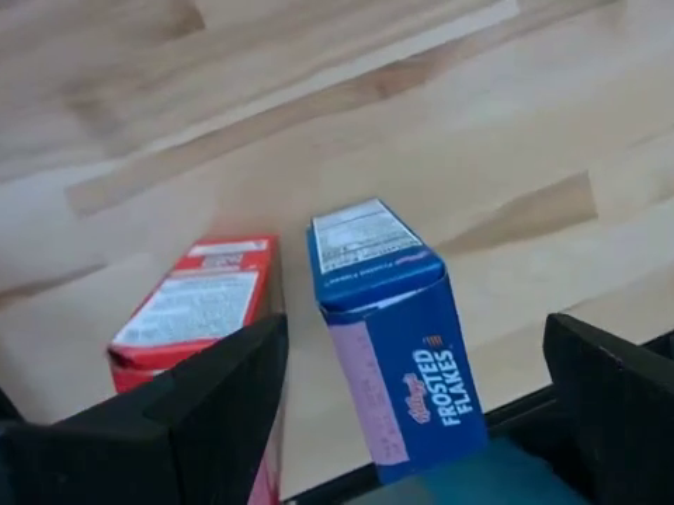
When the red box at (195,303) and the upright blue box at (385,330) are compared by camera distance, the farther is the red box.
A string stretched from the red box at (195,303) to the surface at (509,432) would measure 24.5 cm.
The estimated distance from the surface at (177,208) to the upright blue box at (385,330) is 15.5 cm.
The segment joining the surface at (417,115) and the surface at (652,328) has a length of 22.1 cm.
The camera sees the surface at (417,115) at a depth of 24.2 cm.
